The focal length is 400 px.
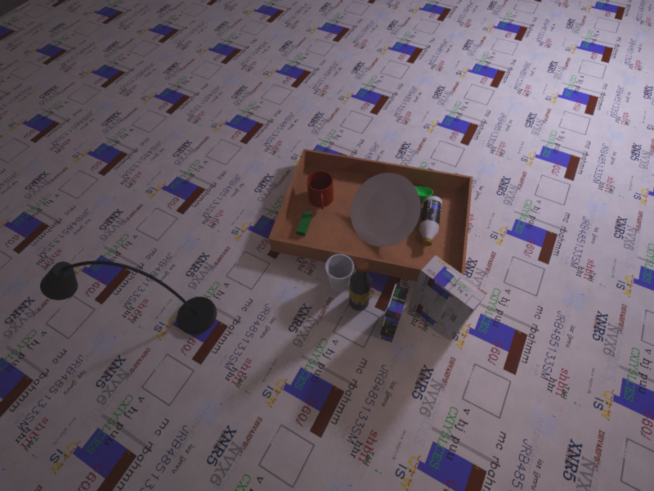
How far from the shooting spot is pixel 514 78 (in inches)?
68.32

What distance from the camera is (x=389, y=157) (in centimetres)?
151.2

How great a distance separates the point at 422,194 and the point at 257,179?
1.966 feet

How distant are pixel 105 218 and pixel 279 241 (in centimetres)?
65.5

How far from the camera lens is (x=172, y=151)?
156.3cm

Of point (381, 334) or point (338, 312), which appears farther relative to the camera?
point (338, 312)

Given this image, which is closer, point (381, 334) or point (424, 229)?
point (381, 334)

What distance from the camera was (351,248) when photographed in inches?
51.19

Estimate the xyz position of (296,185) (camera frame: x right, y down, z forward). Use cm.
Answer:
(-10.9, -21.4, 141.4)

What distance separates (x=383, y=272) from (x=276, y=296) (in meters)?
0.340

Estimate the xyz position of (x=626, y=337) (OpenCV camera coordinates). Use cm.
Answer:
(84.6, 26.0, 112.1)

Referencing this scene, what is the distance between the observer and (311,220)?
1.364 metres

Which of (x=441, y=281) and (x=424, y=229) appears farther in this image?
(x=424, y=229)

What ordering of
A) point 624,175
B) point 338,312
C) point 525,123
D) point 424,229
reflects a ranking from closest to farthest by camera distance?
1. point 338,312
2. point 424,229
3. point 624,175
4. point 525,123

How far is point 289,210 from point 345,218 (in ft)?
0.645

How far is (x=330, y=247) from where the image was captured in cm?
130.4

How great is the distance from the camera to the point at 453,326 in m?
1.061

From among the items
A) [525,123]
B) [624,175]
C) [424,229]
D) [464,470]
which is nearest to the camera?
[464,470]

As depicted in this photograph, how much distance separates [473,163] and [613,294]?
0.623m

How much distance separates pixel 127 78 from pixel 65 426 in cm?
147.8

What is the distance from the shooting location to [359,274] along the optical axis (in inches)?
40.43

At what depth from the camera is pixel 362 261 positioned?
1.012m

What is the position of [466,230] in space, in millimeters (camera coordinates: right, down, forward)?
(434, -47, 1238)
